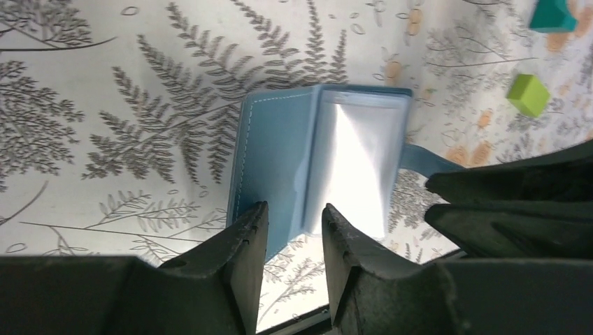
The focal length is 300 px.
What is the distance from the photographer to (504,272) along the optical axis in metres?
0.033

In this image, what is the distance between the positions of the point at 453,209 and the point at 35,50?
0.208 m

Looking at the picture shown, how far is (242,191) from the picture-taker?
0.443ft

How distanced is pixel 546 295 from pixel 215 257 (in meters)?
0.067

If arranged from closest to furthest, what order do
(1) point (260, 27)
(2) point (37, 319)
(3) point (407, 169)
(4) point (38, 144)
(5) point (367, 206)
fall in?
(2) point (37, 319)
(4) point (38, 144)
(1) point (260, 27)
(5) point (367, 206)
(3) point (407, 169)

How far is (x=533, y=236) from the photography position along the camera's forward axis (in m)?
0.152

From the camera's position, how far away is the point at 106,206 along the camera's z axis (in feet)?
0.492

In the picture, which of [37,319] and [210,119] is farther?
[210,119]

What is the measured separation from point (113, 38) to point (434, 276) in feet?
0.492

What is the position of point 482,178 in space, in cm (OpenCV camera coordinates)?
(11.7, 0.5, 18.9)

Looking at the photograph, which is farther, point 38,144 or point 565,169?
point 565,169

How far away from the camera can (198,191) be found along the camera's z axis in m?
0.170

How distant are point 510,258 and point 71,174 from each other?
228 mm

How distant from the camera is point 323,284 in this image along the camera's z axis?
9.90 inches

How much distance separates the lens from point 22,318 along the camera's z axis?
1.17 inches

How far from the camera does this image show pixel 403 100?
0.654 ft

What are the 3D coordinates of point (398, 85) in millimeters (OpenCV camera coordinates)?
(71, -61, 213)

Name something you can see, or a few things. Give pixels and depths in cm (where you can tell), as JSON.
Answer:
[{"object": "lime-green cube", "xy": [528, 94], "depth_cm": 27.6}, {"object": "teal card", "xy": [552, 14]}]
